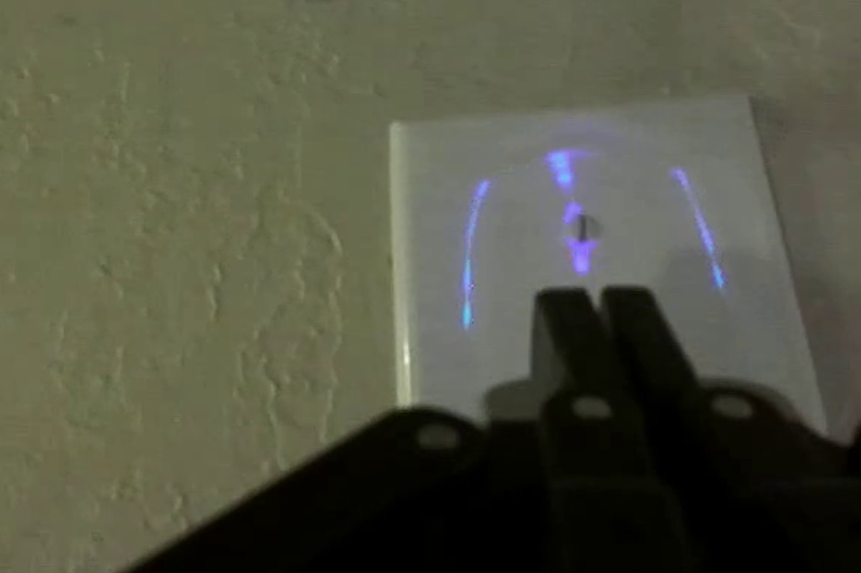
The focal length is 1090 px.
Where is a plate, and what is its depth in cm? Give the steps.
Position in the image: (649, 184)
Edges: (393, 275), (790, 261)
Size in the image = √((790 − 393)² + (275 − 261)²) = 397 px
Actual size ≈ 8.2 cm
Depth = focal length × actual size ÷ size in the image = 1090 × 8.2 ÷ 397 = 22.5 cm
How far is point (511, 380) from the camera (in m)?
0.22
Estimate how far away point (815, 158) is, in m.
0.23
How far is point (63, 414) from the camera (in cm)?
22.7
